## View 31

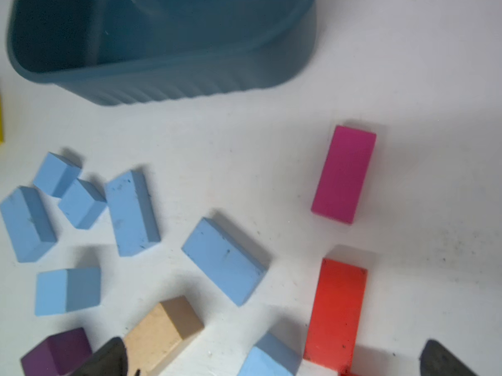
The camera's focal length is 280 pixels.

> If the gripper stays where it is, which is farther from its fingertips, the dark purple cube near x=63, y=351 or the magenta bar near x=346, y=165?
dark purple cube
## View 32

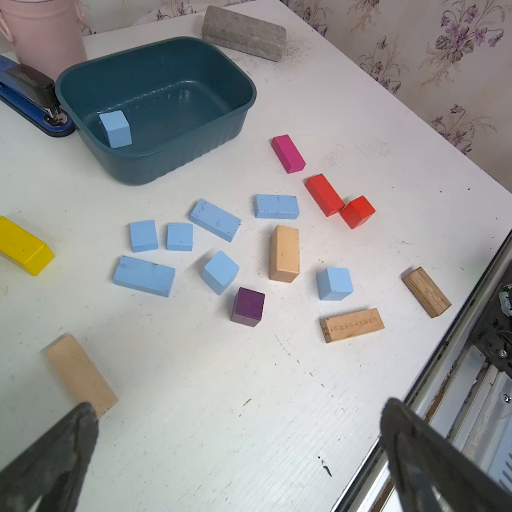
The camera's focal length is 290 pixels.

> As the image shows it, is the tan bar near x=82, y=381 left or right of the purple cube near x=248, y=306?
left
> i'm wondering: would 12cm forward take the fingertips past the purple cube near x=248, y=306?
No.
